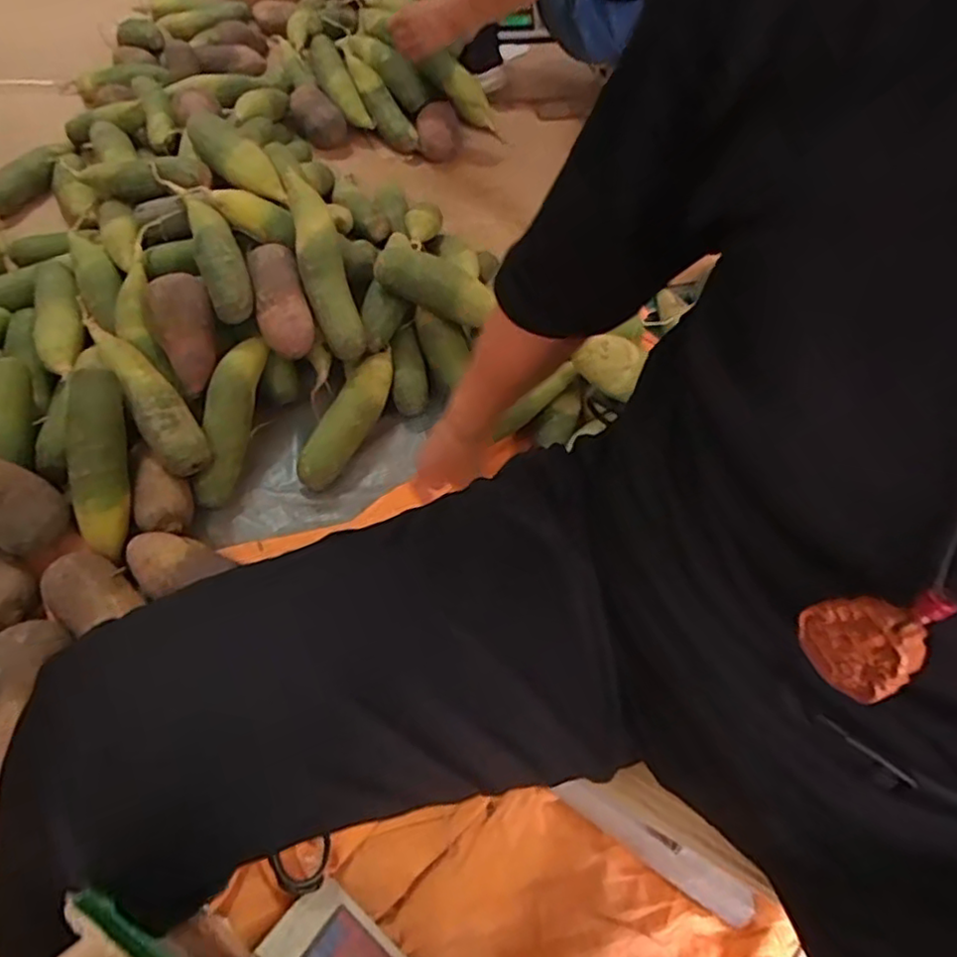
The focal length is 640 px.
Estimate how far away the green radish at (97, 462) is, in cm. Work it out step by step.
Edge pixels: (94, 364), (111, 560)
Actual size: about 20.3 cm
Apparent size = sqrt((111 - 94)^2 + (560 - 364)^2) = 197 px
Distance = focal length * actual size / apparent size = 640 * 20.3 / 197 = 65.9 cm
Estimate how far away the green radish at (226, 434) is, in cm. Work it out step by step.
Edge pixels: (244, 340), (209, 510)
Actual size: about 20.3 cm
Apparent size = sqrt((244 - 209)^2 + (510 - 340)^2) = 174 px
Distance = focal length * actual size / apparent size = 640 * 20.3 / 174 = 74.7 cm
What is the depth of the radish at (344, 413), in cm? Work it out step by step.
Edge pixels: (390, 353), (305, 489)
Actual size: about 19.8 cm
Apparent size = sqrt((390 - 305)^2 + (489 - 353)^2) = 160 px
Distance = focal length * actual size / apparent size = 640 * 19.8 / 160 = 79.2 cm
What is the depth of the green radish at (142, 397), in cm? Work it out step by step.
Edge pixels: (90, 319), (181, 478)
Actual size: about 20.6 cm
Apparent size = sqrt((181 - 90)^2 + (478 - 319)^2) = 183 px
Distance = focal length * actual size / apparent size = 640 * 20.6 / 183 = 72.0 cm
